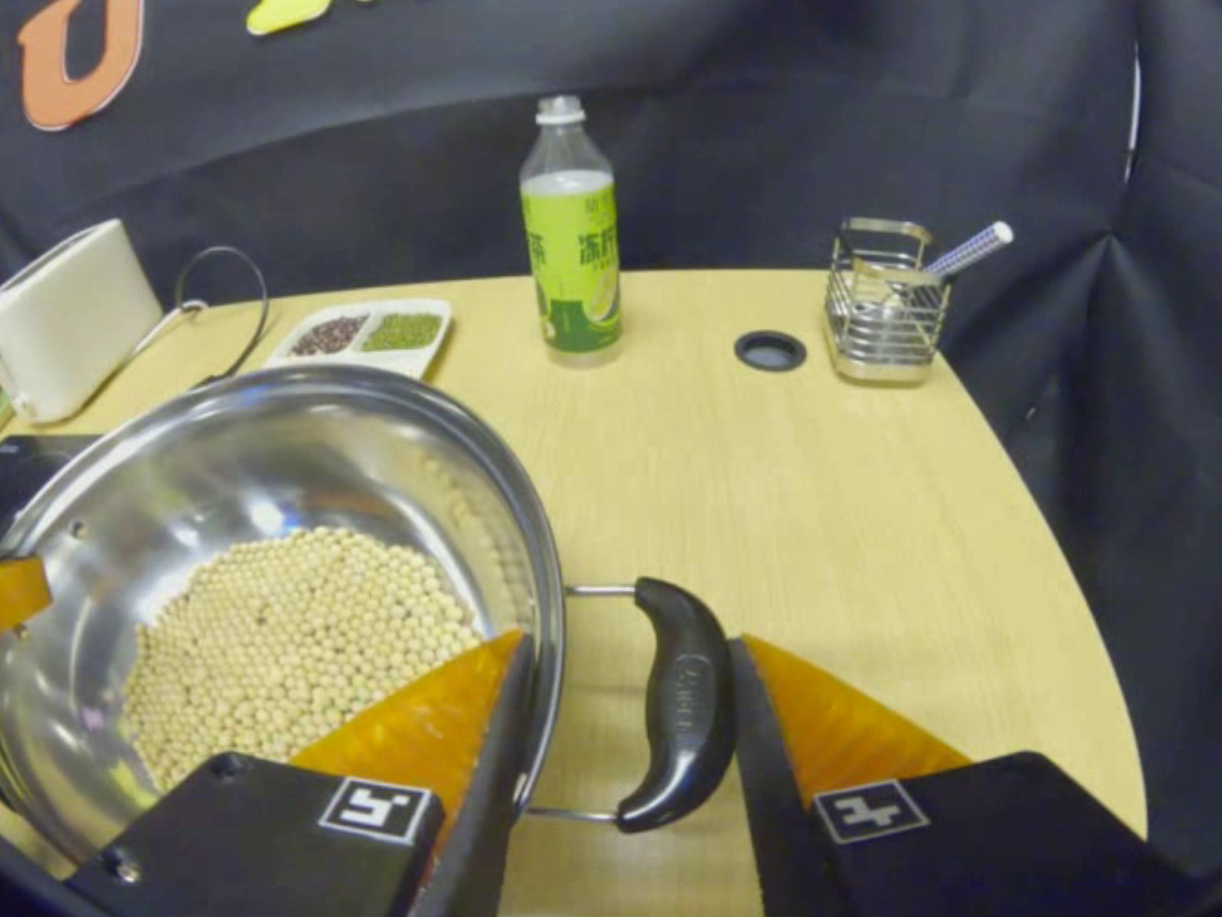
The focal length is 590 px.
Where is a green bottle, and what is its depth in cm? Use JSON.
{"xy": [566, 176], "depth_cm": 35.0}
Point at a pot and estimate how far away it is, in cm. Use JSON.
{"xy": [289, 451], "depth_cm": 25.7}
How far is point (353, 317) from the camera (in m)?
0.509
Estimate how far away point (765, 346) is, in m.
0.459
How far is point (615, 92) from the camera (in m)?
0.554
